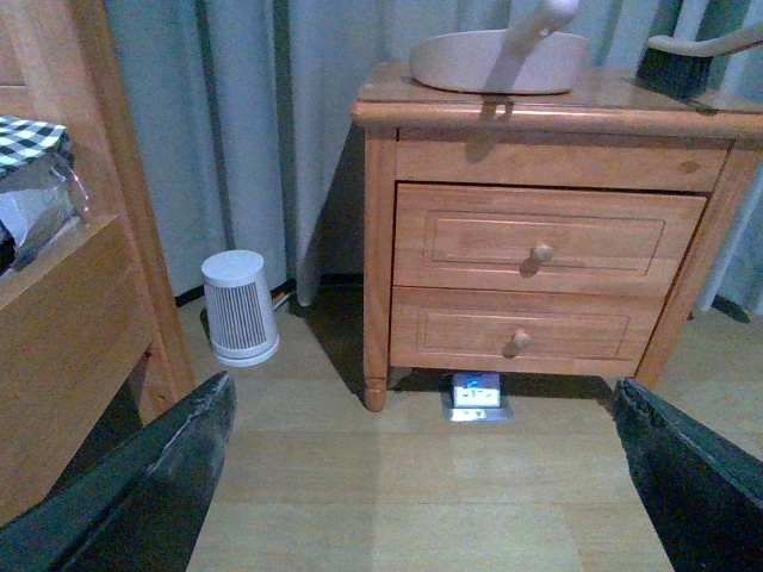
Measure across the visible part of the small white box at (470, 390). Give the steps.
Actual size ≈ 7.9 cm
Edge pixels: (453, 390), (500, 390)
Size in the image = 500 - 453 = 47 px
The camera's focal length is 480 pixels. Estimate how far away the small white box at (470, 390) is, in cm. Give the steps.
Depth = focal length * actual size / size in the image = 480 * 7.9 / 47 = 80.7 cm
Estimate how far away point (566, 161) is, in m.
0.553
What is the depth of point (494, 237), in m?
0.616
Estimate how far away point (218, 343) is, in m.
0.868
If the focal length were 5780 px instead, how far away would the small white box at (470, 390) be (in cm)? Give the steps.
Depth = focal length * actual size / size in the image = 5780 * 7.9 / 47 = 971.5 cm
